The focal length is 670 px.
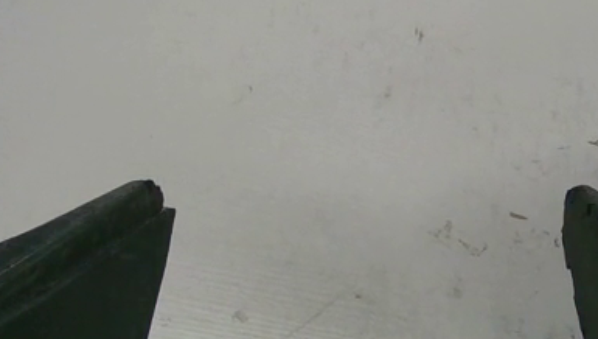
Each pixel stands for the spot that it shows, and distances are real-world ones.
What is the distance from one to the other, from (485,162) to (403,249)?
0.090m

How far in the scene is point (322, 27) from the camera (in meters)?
0.496

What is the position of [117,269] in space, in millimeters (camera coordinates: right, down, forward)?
(-32, 18, 127)

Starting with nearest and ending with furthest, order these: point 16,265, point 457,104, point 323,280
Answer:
1. point 16,265
2. point 323,280
3. point 457,104

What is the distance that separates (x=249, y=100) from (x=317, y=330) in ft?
0.527

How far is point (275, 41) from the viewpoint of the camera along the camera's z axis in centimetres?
48.8

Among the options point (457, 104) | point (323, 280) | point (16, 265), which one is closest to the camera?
point (16, 265)

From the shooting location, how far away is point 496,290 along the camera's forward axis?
426mm

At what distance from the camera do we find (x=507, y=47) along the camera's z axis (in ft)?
1.650

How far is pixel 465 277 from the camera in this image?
1.402 ft

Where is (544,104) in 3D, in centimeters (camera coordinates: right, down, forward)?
(18.5, -4.8, 48.4)

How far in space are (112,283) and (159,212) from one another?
26 millimetres

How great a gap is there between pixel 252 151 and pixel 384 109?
9.8cm

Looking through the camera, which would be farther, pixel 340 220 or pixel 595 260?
pixel 340 220

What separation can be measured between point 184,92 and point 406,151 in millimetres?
156

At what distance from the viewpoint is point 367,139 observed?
46.2 cm

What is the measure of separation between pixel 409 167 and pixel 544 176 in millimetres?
98

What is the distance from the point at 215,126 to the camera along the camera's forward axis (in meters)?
0.458

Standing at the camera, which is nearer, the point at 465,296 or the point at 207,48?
the point at 465,296

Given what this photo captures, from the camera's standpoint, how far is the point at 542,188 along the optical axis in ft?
1.498

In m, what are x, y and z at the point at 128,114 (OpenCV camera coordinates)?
(-0.110, -0.037, 0.457)

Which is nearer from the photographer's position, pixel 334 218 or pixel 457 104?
pixel 334 218

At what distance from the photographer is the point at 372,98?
47.5cm
